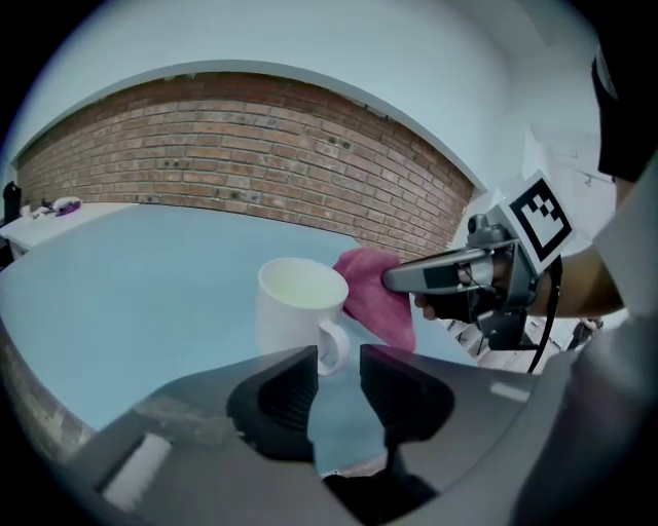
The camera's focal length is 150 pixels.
Q1. Roughly how far is point (353, 166) from the pink cloth located at (375, 292) in the actual scene? Roughly is fine. Tell me briefly.
A1. Just about 0.72 m.

Q2. The pink cloth located at (375, 292) vs point (396, 208): is the first one farther from the camera? True or false?
A2. false

Q3. Tell me if point (248, 174) is beyond 1.1 m from the camera. True or false?
A3. false

Q4. How far does the camera sit from point (359, 123)? Roughly is fine. Answer in a sentence.
A4. Its depth is about 0.58 m.

Q5. does point (353, 166) exceed 0.5 m in distance from the camera
True or false?
A5. true

